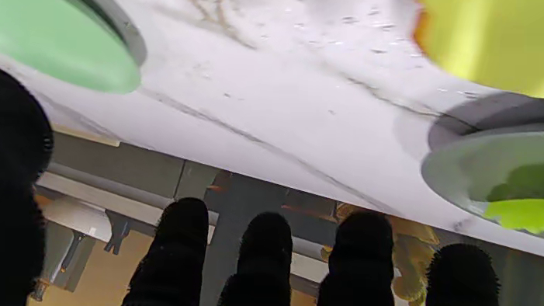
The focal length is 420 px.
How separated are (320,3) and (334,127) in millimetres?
136

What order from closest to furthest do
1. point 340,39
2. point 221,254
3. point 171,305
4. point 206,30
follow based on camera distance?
point 171,305 < point 340,39 < point 206,30 < point 221,254

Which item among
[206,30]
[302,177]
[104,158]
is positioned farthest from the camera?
[104,158]

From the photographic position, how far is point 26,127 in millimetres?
74

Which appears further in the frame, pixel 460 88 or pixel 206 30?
pixel 206 30

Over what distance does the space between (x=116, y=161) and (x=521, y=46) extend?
0.641m

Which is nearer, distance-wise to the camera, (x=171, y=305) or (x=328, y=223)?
(x=171, y=305)

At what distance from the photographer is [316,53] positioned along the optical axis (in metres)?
0.230

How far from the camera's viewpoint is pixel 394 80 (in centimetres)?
22.8

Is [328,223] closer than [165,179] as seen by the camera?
Yes

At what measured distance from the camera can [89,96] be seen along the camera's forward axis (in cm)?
49.2

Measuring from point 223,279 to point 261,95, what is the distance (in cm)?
32.8

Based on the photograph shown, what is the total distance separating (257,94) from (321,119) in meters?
0.050

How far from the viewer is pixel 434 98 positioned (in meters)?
0.232

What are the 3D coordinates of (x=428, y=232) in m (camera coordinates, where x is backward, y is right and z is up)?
(-0.484, 0.171, -0.087)

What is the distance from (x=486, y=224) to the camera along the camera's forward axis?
40.7 centimetres

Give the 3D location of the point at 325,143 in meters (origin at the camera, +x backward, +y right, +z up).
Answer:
(-0.354, 0.043, 0.008)

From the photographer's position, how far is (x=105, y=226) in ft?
2.107

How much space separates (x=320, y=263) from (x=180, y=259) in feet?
1.405

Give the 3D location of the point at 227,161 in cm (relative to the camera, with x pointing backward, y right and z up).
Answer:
(-54.2, -5.8, -1.0)

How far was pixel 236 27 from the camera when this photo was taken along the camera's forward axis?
0.762 ft

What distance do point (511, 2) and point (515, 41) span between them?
1.5 cm

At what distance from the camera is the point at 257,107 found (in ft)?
1.086
